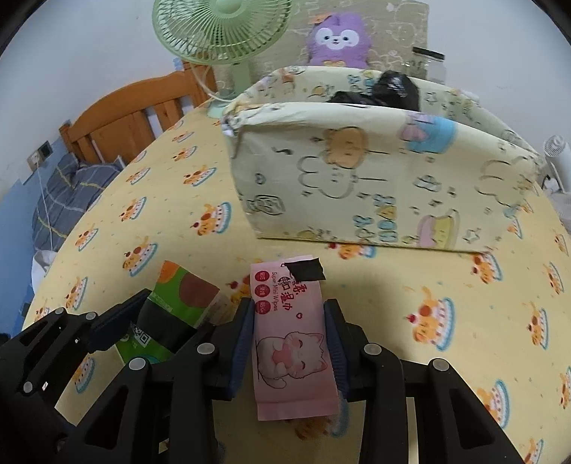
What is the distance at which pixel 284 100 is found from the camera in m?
0.184

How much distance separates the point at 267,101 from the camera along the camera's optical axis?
151 millimetres

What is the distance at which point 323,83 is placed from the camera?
0.195 metres

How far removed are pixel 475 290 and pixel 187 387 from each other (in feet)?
0.591

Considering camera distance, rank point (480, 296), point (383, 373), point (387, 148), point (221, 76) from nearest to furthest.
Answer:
point (383, 373) < point (387, 148) < point (480, 296) < point (221, 76)

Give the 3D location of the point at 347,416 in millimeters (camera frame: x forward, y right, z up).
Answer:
(87, 32, -93)

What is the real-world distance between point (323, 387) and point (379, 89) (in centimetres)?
22.8

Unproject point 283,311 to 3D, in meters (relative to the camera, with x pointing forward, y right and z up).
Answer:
(0.115, -0.001, -0.041)

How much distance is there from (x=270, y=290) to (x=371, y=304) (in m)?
0.062

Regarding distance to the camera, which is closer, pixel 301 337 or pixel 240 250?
pixel 301 337

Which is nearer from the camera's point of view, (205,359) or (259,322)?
(205,359)

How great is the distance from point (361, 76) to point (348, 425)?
0.902ft

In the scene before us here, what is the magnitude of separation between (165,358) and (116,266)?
0.415 ft

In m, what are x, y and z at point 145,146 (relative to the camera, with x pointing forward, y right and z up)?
(0.712, -0.525, 0.331)

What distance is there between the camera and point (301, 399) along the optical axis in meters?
0.090

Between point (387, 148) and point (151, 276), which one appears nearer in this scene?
point (387, 148)

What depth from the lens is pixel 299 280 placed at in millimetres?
127

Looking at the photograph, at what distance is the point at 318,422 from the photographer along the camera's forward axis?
3.41 inches

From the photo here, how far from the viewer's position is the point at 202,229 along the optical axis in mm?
187

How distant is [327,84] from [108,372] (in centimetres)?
31.0

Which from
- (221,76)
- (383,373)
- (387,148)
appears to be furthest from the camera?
(221,76)

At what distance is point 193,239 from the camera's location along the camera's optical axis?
18.0cm

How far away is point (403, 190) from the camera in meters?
0.112
